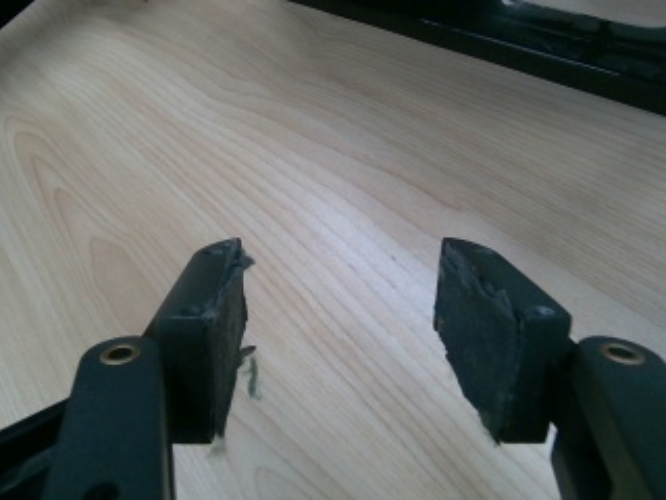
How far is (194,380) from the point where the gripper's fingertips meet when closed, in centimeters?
4.9

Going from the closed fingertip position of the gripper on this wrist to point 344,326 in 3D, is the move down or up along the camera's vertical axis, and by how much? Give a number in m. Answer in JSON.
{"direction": "down", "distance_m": 0.022}

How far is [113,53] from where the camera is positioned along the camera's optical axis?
0.33 meters

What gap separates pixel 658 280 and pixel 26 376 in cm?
27.2

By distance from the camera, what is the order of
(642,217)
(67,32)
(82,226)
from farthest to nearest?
(67,32)
(82,226)
(642,217)

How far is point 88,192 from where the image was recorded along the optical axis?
26.2cm

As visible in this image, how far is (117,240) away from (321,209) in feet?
0.38

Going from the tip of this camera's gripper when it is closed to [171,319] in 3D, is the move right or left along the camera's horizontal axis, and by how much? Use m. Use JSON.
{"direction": "left", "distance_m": 0.027}

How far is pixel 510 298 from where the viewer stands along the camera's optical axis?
0.251ft

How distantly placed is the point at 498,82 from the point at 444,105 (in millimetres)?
26

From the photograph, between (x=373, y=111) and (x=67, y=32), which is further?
(x=67, y=32)

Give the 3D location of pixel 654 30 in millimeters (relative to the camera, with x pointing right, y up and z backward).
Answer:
(130, 89, -191)

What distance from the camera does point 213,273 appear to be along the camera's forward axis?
0.09 meters

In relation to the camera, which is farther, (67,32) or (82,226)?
(67,32)

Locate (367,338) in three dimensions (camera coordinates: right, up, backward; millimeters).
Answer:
(13, -34, -176)

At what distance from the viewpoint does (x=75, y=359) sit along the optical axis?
20.9 centimetres

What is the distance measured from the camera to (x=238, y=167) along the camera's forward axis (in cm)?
23.7

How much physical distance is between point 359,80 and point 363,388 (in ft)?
0.52

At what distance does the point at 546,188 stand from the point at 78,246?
0.773ft

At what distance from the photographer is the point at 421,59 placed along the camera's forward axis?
9.30 inches

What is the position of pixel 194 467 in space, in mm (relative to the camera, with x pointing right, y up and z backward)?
(-53, -84, -170)

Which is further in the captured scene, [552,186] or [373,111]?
[373,111]

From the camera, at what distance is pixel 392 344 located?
0.17m

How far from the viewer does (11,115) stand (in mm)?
330

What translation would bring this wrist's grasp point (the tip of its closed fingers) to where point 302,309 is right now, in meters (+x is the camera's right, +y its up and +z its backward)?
(-0.014, -0.016, -0.076)

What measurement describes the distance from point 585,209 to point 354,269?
0.297 feet

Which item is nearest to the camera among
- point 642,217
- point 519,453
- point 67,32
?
point 519,453
